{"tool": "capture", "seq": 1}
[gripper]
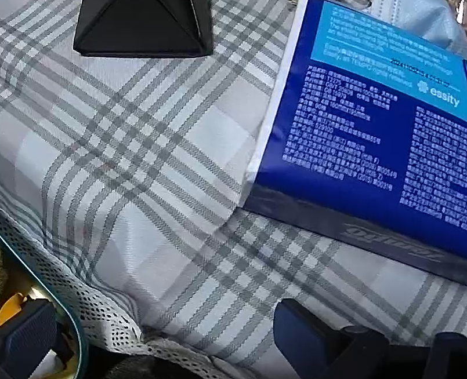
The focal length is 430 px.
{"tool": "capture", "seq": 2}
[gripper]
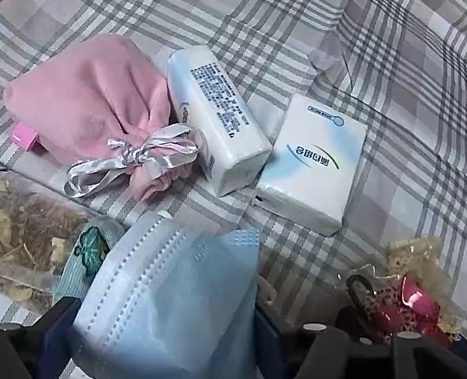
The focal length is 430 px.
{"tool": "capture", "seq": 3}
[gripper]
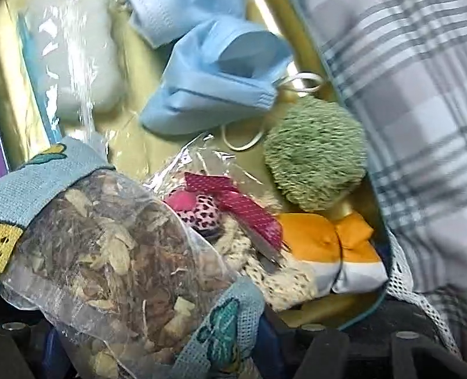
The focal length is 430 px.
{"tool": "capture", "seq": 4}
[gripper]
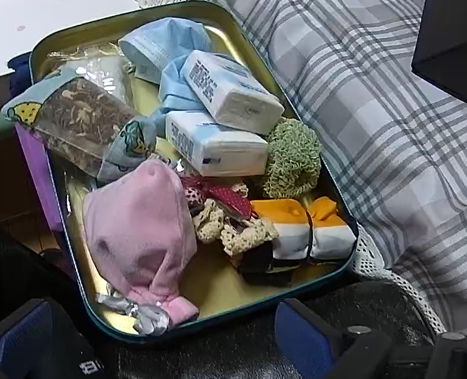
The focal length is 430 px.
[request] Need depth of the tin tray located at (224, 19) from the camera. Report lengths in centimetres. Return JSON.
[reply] {"result_cm": 41.2}
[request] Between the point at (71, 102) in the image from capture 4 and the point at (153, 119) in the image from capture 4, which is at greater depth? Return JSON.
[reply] {"result": "point at (153, 119) in the image from capture 4"}
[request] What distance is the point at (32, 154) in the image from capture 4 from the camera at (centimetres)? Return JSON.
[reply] {"result_cm": 33.1}
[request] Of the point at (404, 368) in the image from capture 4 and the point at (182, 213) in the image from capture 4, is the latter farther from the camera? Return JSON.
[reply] {"result": true}
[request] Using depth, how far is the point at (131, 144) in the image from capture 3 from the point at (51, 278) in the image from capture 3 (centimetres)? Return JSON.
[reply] {"result_cm": 15.9}
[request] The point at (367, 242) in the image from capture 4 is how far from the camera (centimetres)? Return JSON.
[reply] {"result_cm": 33.2}
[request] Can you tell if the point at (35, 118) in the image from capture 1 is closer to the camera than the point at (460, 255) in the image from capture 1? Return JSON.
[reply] {"result": false}
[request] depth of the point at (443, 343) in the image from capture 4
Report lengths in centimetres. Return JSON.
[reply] {"result_cm": 9.1}
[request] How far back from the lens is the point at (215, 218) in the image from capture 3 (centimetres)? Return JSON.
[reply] {"result_cm": 21.5}
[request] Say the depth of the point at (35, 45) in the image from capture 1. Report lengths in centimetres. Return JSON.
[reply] {"result_cm": 22.1}
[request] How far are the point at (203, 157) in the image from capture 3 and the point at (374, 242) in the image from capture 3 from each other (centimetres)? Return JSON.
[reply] {"result_cm": 12.2}
